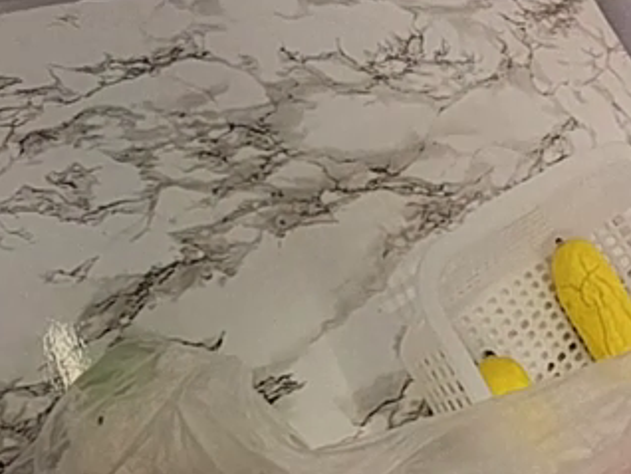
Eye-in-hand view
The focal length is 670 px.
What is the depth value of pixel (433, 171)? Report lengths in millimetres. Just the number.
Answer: 522
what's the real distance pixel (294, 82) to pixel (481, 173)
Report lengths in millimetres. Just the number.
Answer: 170
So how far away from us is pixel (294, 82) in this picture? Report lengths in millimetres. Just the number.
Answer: 508
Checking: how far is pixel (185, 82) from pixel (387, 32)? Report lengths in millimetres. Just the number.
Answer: 201
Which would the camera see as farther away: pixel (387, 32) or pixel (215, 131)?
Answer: pixel (387, 32)
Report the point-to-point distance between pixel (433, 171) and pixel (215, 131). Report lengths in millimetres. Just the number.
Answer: 175
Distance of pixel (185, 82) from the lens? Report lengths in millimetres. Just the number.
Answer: 471
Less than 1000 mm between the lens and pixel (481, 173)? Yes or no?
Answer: Yes.
